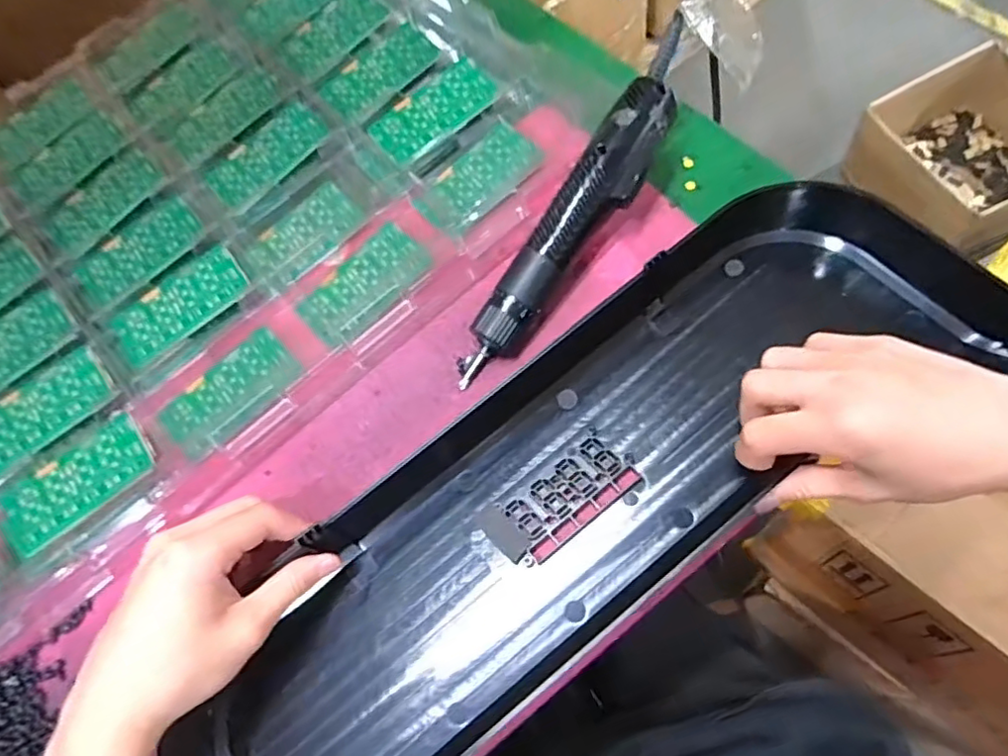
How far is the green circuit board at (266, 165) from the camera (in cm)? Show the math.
Edge pixels: (219, 199), (318, 114)
Actual span ≈ 10.0 cm
Span in the image = √((318 − 219)² + (199 − 114)²) = 130 px
Focal length ≈ 610 px
Distance = focal length × actual span / span in the image = 610 × 10.0 / 130 = 46.9 cm
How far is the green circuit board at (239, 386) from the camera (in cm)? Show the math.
Edge pixels: (173, 444), (287, 347)
Actual span ≈ 9.9 cm
Span in the image = √((287 − 173)² + (444 − 347)²) = 150 px
Distance = focal length × actual span / span in the image = 610 × 9.9 / 150 = 40.3 cm
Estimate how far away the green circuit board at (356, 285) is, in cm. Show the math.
Edge pixels: (314, 334), (416, 241)
Actual span ≈ 9.6 cm
Span in the image = √((416 − 314)² + (334 − 241)²) = 138 px
Distance = focal length × actual span / span in the image = 610 × 9.6 / 138 = 42.4 cm
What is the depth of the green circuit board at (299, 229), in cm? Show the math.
Edge pixels: (254, 277), (352, 199)
Actual span ≈ 9.1 cm
Span in the image = √((352 − 254)² + (277 − 199)²) = 125 px
Distance = focal length × actual span / span in the image = 610 × 9.1 / 125 = 44.4 cm
